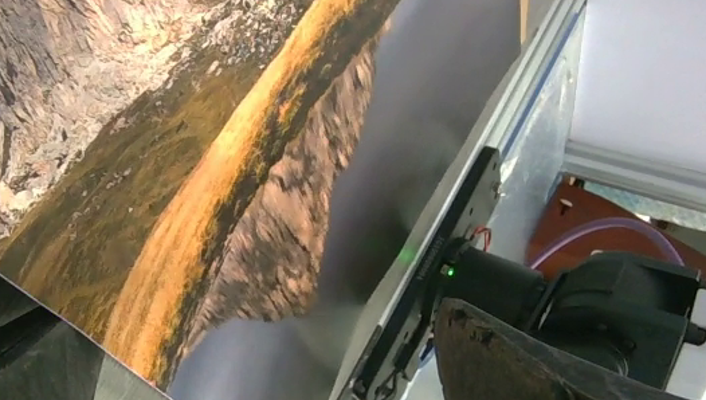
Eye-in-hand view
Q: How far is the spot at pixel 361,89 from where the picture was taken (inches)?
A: ~9.2 inches
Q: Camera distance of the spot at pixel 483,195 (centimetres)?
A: ~43.6 centimetres
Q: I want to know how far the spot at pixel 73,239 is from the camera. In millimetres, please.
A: ~125 millimetres
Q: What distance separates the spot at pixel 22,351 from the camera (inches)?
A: ~3.6 inches
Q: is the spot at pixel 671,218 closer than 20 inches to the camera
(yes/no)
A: no
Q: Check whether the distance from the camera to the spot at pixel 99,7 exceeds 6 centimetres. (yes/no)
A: yes
